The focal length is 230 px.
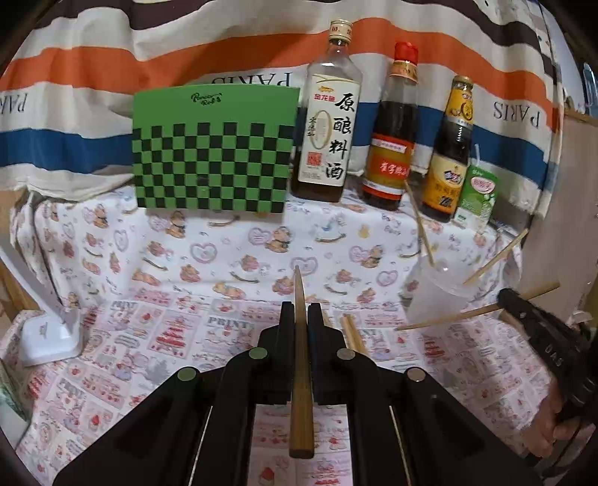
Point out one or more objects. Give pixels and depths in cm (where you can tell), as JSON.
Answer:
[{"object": "desk", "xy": [187, 337], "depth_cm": 24.0}, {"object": "green checkered box", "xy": [213, 150], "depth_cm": 19.5}, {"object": "single chopstick", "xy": [301, 355]}]

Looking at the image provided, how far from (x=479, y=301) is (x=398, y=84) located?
1.431 feet

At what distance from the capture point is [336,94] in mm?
219

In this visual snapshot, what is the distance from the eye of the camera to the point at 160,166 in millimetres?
194

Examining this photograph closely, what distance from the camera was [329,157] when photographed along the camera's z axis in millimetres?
260

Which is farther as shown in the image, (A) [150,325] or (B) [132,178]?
(B) [132,178]

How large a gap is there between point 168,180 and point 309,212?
162 millimetres

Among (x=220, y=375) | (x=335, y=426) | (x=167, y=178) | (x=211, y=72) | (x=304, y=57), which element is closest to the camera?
(x=220, y=375)

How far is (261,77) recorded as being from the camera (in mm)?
274

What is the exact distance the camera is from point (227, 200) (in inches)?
8.85

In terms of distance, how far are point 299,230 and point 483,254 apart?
352 mm

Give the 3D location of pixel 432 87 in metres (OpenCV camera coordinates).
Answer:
(0.201, -0.242, 0.234)

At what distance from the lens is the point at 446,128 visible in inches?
9.90

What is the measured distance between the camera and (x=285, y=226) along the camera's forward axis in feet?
0.89

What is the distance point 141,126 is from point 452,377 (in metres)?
0.47

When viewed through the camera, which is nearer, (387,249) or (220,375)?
(220,375)

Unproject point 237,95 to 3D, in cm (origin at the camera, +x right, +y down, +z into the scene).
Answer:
(-5.4, -14.0, 16.9)

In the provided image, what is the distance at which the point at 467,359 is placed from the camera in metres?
0.24
